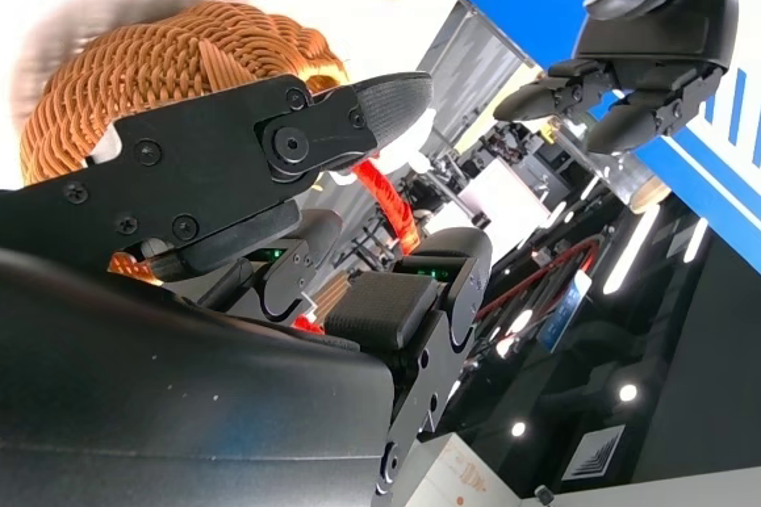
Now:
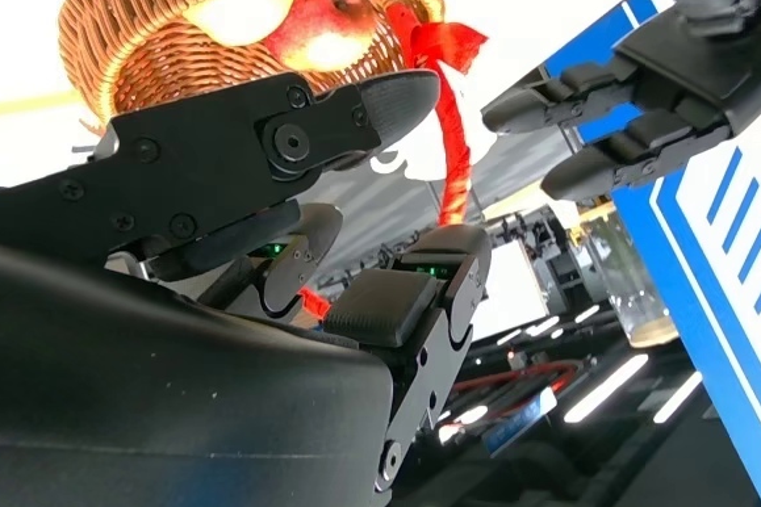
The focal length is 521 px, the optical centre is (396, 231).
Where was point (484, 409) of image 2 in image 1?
[529, 312]
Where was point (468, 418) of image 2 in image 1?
[518, 326]
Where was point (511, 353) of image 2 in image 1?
[535, 252]
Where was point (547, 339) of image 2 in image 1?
[562, 226]
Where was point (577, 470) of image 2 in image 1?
[632, 333]
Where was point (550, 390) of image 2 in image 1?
[581, 272]
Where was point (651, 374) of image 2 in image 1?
[668, 220]
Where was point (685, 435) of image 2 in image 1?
[717, 263]
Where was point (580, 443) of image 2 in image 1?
[625, 308]
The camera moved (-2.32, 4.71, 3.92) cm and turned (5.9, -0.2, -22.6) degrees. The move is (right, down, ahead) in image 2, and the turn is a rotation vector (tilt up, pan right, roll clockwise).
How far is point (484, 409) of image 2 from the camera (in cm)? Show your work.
Same point in image 1: (529, 312)
Lens distortion: small
Corrected for the turn = (529, 312) rotated by (-5.9, 0.2, 22.6) degrees = (481, 414)
Parallax in y = 414 - 409 = 5 px, too small to triangulate
Depth ~ 477.9 cm
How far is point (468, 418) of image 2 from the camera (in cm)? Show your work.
Same point in image 1: (518, 326)
Lens distortion: small
Corrected for the turn = (518, 326) rotated by (-5.9, 0.2, 22.6) degrees = (466, 423)
Parallax in y = 423 - 418 = 5 px, too small to triangulate
Depth ~ 470.7 cm
